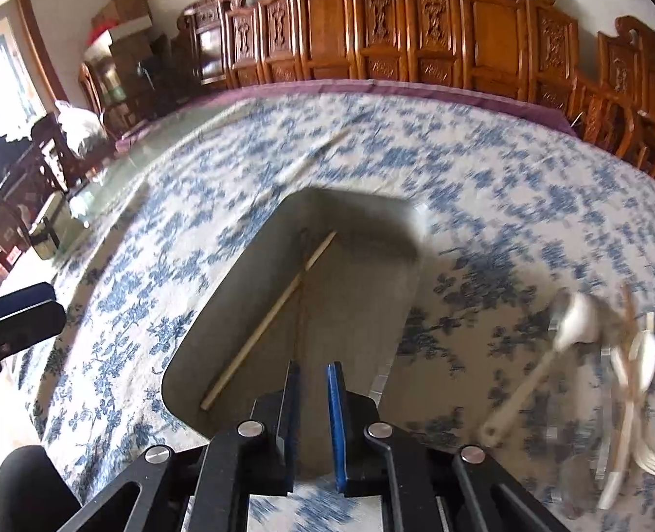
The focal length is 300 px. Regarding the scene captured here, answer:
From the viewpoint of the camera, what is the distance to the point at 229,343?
20.7cm

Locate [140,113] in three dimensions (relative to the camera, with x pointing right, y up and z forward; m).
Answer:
(-1.054, 0.925, 1.325)

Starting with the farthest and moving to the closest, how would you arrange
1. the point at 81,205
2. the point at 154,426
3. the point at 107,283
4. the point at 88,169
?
the point at 88,169, the point at 81,205, the point at 107,283, the point at 154,426

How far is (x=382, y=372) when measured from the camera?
0.193 metres

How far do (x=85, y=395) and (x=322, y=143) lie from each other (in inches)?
17.77

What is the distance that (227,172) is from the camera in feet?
1.380

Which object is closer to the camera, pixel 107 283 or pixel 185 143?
pixel 107 283

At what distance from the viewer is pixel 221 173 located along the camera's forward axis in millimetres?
421

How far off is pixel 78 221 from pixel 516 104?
53.17 inches

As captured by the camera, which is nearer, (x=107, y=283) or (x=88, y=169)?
(x=107, y=283)

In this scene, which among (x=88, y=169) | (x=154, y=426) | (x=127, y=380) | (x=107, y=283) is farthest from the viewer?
(x=88, y=169)

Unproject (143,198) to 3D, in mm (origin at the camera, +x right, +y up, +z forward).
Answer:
(-306, 122, 427)

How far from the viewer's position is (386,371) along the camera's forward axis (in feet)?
0.635

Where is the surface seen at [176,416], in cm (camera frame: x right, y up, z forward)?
(-9.1, -8.9, 14.8)

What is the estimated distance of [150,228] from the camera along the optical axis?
36.1 centimetres

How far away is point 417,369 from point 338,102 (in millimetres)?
564

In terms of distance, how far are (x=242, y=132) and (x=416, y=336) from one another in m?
0.508

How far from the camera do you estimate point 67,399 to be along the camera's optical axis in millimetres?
198

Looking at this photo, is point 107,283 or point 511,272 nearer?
point 511,272

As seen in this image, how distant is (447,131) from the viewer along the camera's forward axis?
1.395ft

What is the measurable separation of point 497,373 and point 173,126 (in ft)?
2.996

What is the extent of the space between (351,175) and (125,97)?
68.89 inches

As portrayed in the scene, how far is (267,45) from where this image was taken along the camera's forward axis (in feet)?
3.813
